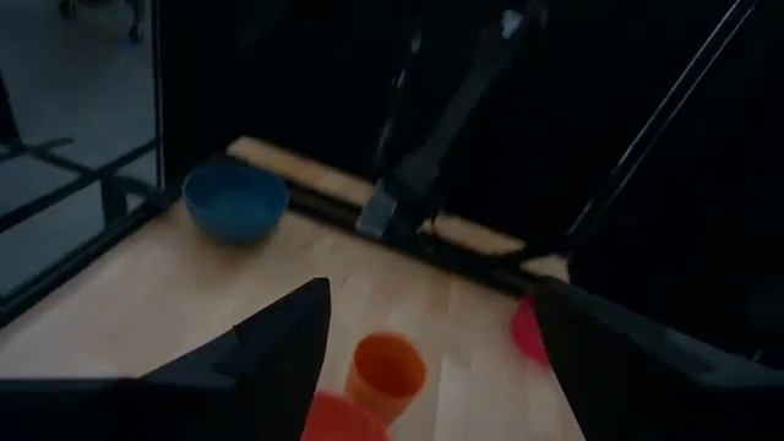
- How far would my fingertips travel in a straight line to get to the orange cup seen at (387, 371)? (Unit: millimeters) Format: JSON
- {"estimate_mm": 343}
